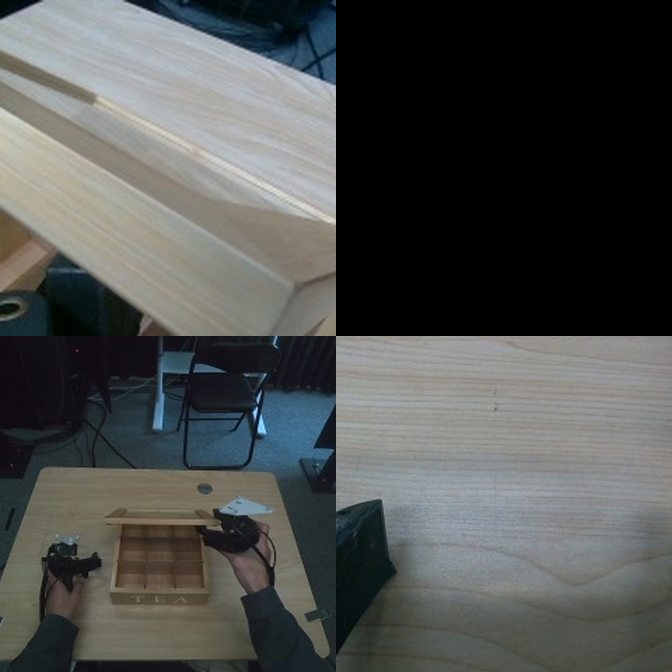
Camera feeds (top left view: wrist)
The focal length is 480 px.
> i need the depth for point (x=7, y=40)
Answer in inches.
Approx. 22 inches
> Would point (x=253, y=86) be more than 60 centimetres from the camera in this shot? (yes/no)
No
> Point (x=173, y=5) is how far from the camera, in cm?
Approx. 180 centimetres
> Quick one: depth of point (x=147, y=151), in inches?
Approx. 13 inches
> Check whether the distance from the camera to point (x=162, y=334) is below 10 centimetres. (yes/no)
No
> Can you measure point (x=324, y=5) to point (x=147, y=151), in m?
Approx. 1.58 metres
